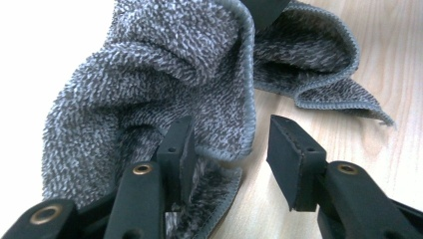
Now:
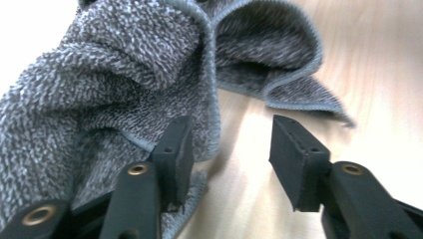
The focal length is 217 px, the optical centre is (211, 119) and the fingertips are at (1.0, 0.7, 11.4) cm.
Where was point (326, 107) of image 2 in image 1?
[361, 104]
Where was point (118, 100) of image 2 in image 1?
[155, 97]
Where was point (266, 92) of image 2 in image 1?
[298, 93]
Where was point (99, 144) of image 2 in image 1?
[137, 141]
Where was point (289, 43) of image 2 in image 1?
[324, 47]
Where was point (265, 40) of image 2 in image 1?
[298, 42]
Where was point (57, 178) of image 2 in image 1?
[103, 171]
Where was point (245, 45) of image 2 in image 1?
[278, 47]
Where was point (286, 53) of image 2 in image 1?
[320, 57]
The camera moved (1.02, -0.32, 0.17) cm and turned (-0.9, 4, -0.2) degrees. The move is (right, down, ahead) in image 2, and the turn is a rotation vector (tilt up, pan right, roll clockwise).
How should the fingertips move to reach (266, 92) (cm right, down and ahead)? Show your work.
Same point in image 1: (298, 93)
Lens distortion: small
With the camera's turn undone = (298, 93) rotated by (0.9, -4, 0.2) degrees = (281, 90)
Shift in x = 281 - 266 = 15 px
Pixels from centre = 281 - 211 = 70 px
Depth = (focal length * move right - pixels from centre * move ahead) / shift = (217 * 1.02 - 70 * 0.17) / 15 = (221.34 - 11.9) / 15 = 209.44 / 15 = 14.0 cm
Right of the camera = (x - centre x) * depth / focal length = (266 - 211) * 14.0 / 217 = 3.5 cm
Down from the camera = (y - centre y) * depth / focal length = (92 - 119) * 14.0 / 217 = -1.7 cm
From the fingertips = (right, down, depth) - fingertips = (3.5, -1.7, 14.0) - (1.0, 0.7, 11.4) = (2.5, -2.4, 2.6) cm
If I closed now, would that point be between the fingertips? no
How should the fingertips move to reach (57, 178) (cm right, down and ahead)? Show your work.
Same point in image 1: (103, 171)
Lens distortion: small
With the camera's turn undone = (103, 171) rotated by (0.9, -4, 0.2) degrees = (84, 169)
Shift in x = 84 - 57 = 27 px
Pixels from centre = 84 - 211 = -127 px
Depth = (focal length * move right - pixels from centre * move ahead) / shift = (217 * 1.02 - (-127) * 0.17) / 27 = (221.34 - (-21.59)) / 27 = 242.93 / 27 = 9.0 cm
Right of the camera = (x - centre x) * depth / focal length = (57 - 211) * 9.0 / 217 = -6.4 cm
Down from the camera = (y - centre y) * depth / focal length = (178 - 119) * 9.0 / 217 = 2.4 cm
From the fingertips = (right, down, depth) - fingertips = (-6.4, 2.4, 9.0) - (1.0, 0.7, 11.4) = (-7.4, 1.7, -2.4) cm
If I closed now, would that point be between the fingertips? no
